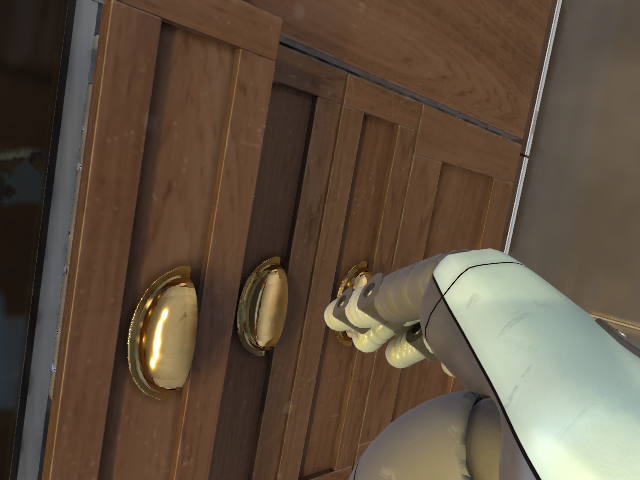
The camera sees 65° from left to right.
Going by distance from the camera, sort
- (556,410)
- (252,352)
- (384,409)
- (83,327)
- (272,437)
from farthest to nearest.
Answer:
1. (384,409)
2. (272,437)
3. (252,352)
4. (83,327)
5. (556,410)

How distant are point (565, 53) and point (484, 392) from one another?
95.6cm

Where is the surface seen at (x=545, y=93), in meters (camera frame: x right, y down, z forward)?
(0.409, -0.266, 0.907)

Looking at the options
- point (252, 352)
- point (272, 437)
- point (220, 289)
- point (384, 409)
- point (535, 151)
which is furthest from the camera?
point (535, 151)

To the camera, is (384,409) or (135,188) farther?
(384,409)

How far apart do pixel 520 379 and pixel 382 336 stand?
5.15 inches

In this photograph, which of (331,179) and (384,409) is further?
(384,409)

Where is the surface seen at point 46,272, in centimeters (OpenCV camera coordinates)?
(-21.0, 2.5, 38.3)

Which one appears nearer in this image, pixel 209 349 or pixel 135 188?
pixel 135 188

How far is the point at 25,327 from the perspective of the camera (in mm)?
310

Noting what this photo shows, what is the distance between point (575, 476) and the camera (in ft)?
0.230

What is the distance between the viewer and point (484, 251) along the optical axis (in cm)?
13.5

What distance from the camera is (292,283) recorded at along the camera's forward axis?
52.1cm

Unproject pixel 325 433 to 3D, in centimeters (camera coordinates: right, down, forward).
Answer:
(0.7, 23.7, 61.1)

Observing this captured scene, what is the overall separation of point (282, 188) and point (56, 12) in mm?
252

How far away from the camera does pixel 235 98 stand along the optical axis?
0.371 m

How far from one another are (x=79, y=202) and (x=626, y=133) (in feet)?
2.694

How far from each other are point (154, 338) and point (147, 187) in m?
0.105

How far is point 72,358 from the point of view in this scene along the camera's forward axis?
329 millimetres

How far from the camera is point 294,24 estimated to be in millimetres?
463

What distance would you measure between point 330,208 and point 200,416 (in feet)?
0.806

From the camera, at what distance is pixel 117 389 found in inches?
14.23

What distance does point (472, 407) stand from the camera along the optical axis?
97mm
